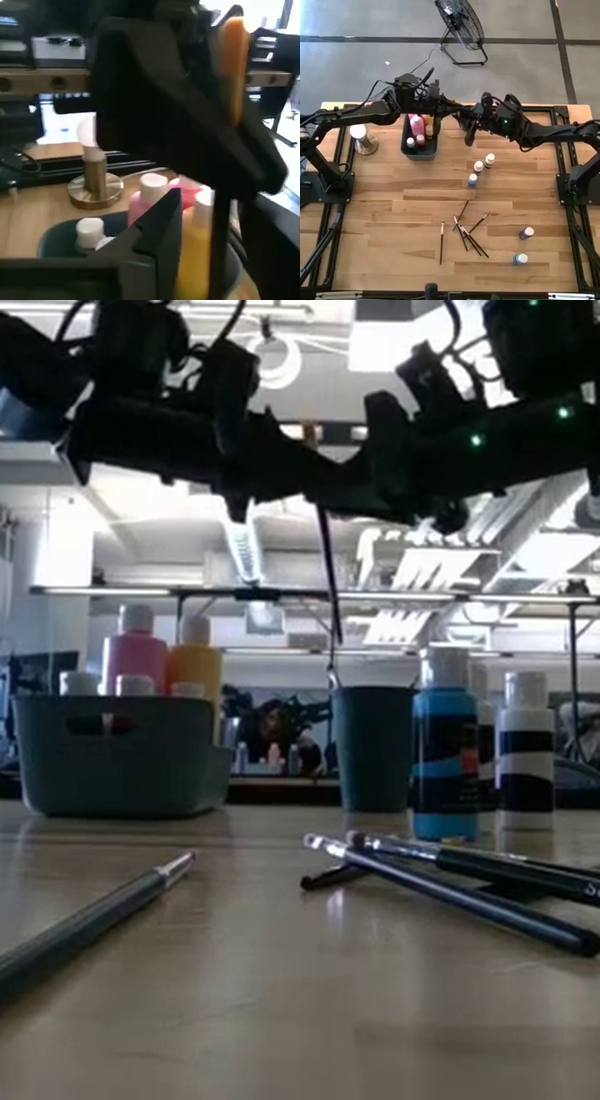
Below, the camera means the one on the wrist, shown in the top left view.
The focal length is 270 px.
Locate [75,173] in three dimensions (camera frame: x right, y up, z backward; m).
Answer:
(-0.144, -0.046, -0.561)

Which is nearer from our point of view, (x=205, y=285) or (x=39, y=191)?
(x=205, y=285)

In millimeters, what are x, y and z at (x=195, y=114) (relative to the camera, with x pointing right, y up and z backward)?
(16, 12, -91)

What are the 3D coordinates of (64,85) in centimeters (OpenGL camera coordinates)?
(-3.6, 2.7, -12.1)

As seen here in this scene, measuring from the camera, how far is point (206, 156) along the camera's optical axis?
0.090 meters

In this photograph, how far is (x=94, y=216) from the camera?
1.539ft

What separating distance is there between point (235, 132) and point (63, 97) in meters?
0.079

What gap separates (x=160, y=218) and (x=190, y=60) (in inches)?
3.25

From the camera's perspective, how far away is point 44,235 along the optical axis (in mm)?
320

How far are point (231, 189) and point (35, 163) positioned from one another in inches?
21.07

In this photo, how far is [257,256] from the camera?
0.263ft

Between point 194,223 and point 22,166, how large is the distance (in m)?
0.410

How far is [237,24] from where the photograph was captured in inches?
3.12

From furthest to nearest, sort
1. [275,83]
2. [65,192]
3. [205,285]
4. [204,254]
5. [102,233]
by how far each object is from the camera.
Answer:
[65,192]
[102,233]
[205,285]
[204,254]
[275,83]

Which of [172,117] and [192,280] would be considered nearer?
[172,117]

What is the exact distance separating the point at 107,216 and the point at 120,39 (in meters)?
0.273

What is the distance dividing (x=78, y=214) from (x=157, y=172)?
0.191 m

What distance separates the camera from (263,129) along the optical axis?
0.090 metres

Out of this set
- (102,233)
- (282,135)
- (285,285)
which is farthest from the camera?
(282,135)

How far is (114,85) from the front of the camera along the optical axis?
0.109 m

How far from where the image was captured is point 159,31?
109mm

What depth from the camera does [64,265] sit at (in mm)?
36

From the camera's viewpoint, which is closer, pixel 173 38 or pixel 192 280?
pixel 173 38
